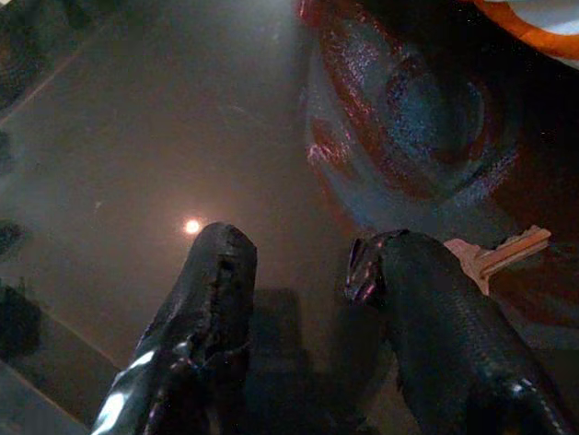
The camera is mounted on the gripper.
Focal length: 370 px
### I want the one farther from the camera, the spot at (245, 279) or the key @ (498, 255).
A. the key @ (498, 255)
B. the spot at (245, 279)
A. the key @ (498, 255)

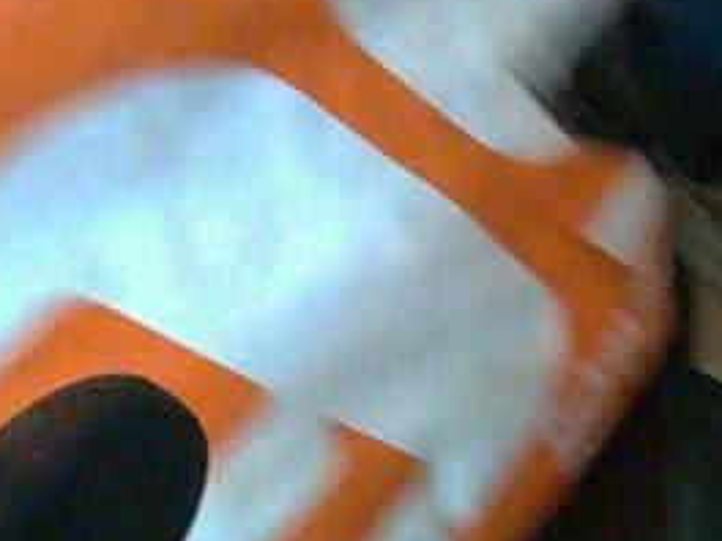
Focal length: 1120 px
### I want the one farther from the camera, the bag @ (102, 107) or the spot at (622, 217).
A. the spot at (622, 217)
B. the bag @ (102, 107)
A. the spot at (622, 217)

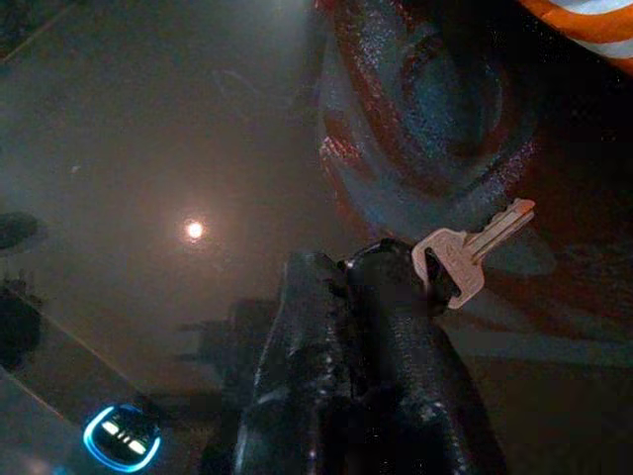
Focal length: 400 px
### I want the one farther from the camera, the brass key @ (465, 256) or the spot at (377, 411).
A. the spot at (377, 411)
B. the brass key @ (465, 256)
B. the brass key @ (465, 256)

